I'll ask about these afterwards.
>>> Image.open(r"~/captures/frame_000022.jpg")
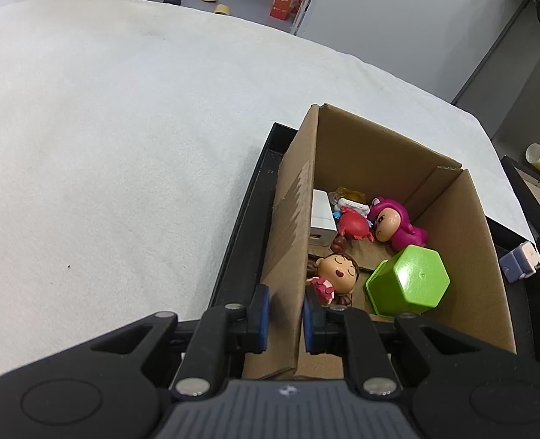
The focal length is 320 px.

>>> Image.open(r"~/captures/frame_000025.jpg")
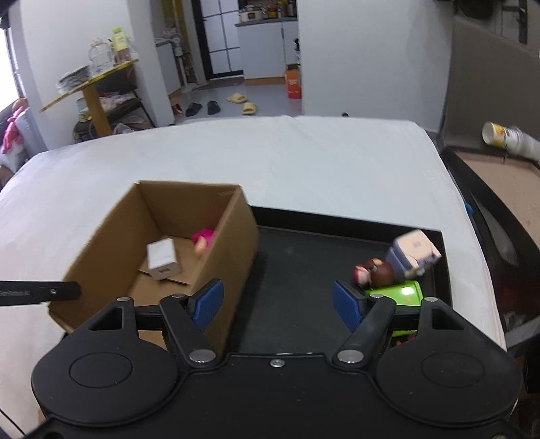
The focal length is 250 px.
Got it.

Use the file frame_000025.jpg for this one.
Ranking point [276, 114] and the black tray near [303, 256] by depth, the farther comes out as point [276, 114].
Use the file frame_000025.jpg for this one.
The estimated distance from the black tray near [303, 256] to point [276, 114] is 174.4cm.
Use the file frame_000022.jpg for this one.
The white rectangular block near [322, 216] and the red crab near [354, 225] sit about 2.9cm from each other.
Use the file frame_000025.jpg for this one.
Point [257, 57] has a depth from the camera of 229.2cm.
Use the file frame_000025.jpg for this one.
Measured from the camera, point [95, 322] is 6.2cm away.
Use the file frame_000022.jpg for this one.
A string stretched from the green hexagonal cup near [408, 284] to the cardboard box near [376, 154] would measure 11.7cm.
